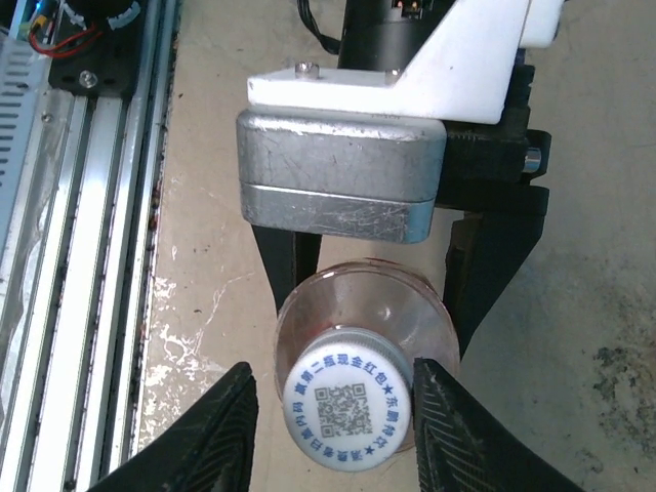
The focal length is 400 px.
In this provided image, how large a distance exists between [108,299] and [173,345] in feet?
0.211

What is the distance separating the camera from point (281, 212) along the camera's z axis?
8.3cm

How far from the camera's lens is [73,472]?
0.915 feet

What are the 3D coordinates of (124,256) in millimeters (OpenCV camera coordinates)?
(-168, 11, 329)

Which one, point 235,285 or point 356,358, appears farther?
point 235,285

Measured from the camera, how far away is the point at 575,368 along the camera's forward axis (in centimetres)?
34.2

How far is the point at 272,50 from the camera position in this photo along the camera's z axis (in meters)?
0.401

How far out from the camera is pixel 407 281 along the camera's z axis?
124 mm

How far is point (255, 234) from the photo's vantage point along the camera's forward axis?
5.96 inches

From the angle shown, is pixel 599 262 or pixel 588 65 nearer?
pixel 599 262

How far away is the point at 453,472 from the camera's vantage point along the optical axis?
70mm

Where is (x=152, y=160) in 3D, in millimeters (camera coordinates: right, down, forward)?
(-157, -74, 356)

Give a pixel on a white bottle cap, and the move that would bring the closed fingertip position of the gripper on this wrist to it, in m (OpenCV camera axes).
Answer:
(349, 411), offset (0.003, 0.005, -0.006)

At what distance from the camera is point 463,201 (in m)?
0.131

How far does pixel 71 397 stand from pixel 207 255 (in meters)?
0.141

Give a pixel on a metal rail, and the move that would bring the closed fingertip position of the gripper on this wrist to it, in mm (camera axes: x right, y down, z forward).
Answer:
(60, 255), offset (-216, -23, 224)

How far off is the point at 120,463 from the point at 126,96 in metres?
0.307

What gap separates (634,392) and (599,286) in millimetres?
93

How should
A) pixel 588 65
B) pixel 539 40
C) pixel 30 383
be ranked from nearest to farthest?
1. pixel 539 40
2. pixel 30 383
3. pixel 588 65
